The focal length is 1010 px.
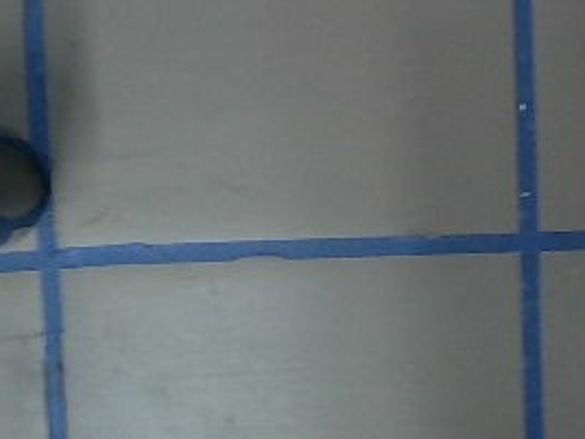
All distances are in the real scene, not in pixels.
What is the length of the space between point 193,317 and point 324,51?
14.8 cm

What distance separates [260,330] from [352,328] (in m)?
0.046

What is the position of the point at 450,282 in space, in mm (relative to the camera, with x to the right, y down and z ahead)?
(79, 32, 502)

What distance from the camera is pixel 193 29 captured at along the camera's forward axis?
19.86 inches

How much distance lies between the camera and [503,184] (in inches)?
19.69

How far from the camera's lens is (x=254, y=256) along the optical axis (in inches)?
19.88

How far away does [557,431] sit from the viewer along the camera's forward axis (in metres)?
0.501

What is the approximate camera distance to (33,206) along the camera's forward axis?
0.490m

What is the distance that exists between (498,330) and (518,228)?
0.171 feet

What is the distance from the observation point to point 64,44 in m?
0.507

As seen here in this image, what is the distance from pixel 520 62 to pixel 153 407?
251 mm

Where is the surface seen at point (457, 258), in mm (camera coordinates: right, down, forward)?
(82, 20, 502)

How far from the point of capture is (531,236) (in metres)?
0.500

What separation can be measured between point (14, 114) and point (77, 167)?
0.134 feet

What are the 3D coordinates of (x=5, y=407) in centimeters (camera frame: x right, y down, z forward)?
(-14.6, 9.5, 51.0)

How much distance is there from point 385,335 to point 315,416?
0.177ft

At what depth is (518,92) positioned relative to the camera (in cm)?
49.9

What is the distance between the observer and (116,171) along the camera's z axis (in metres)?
0.507
